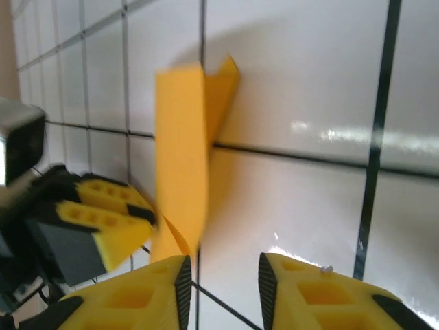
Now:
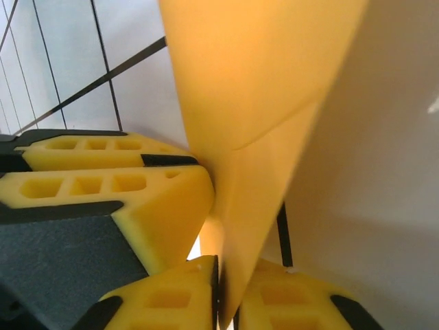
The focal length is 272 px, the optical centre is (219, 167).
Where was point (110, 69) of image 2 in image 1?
[129, 130]
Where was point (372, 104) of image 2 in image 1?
[230, 209]
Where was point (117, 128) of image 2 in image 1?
[126, 164]
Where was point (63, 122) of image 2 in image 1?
[87, 138]
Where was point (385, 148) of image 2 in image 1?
[232, 227]
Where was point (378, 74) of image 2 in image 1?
[232, 200]
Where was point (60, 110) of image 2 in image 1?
[87, 130]
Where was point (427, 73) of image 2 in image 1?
[243, 207]
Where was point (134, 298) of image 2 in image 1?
on the gripper
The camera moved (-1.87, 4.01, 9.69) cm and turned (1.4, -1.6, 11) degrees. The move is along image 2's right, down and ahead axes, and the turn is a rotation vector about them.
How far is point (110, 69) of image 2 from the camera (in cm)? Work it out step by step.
Match in image 1: (129, 130)
Lens distortion: small
Corrected for the turn = (129, 130) rotated by (-1.4, 1.6, -11) degrees = (133, 154)
Shift in y = 154 - 69 = 85 px
Pixels from centre = 154 - 167 = -13 px
Depth = (focal length * move down - pixels from centre * move ahead) / shift = (272 * 4.01 - (-13) * 9.69) / 85 = (1090.72 - (-125.97)) / 85 = 1216.69 / 85 = 14.3 cm
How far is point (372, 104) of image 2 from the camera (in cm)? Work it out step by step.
Match in image 1: (230, 209)
Lens distortion: small
Corrected for the turn = (230, 209) rotated by (-1.4, 1.6, -11) degrees = (246, 212)
Shift in x = 246 - 372 = -126 px
Pixels from centre = 246 - 219 = 27 px
Depth = (focal length * move right - pixels from centre * move ahead) / shift = (272 * (-1.87) - 27 * 9.69) / (-126) = (-508.64 - 261.63) / (-126) = -770.27 / (-126) = 6.1 cm
